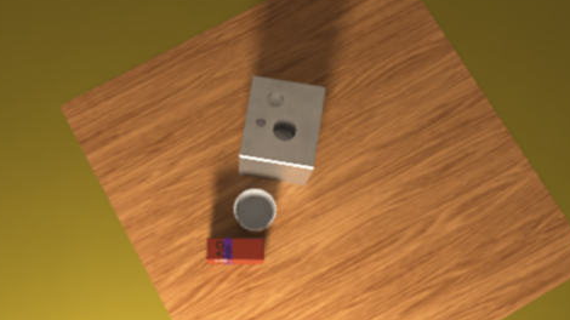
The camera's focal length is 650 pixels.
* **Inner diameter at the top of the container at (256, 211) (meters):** 0.039
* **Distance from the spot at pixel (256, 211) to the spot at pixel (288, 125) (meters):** 0.096
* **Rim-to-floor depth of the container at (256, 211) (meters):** 0.022
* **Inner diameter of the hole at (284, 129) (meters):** 0.022
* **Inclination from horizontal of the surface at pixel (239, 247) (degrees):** 0
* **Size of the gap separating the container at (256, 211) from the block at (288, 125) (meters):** 0.018
